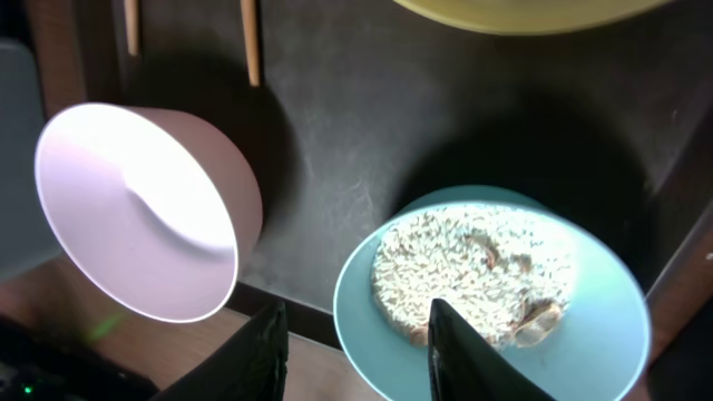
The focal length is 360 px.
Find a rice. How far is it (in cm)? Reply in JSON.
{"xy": [481, 256], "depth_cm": 16.9}
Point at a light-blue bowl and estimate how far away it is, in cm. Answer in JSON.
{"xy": [583, 365], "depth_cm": 15.2}
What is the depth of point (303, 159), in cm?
19.0
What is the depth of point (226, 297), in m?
0.175
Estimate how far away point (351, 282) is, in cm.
16.6
